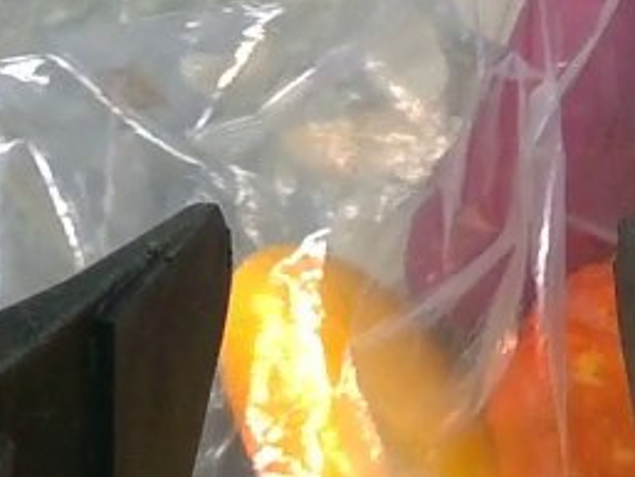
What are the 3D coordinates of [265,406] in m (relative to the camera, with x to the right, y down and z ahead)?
(-0.012, 0.042, 0.258)

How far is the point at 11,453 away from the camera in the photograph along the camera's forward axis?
0.09 metres

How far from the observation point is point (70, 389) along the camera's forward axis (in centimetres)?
9.6

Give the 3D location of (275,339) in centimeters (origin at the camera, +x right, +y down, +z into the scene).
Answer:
(-1.0, 2.5, 25.7)

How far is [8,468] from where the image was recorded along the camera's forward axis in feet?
0.28

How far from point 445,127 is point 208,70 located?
0.323 ft

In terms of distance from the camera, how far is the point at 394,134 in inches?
11.45

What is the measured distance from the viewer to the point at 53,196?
14.61 inches

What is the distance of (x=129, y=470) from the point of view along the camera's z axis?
113 millimetres

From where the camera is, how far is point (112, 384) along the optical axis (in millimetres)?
106

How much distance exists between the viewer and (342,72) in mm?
303

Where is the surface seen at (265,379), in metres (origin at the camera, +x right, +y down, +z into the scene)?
(-0.012, 0.035, 0.258)

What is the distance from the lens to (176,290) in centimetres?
12.8
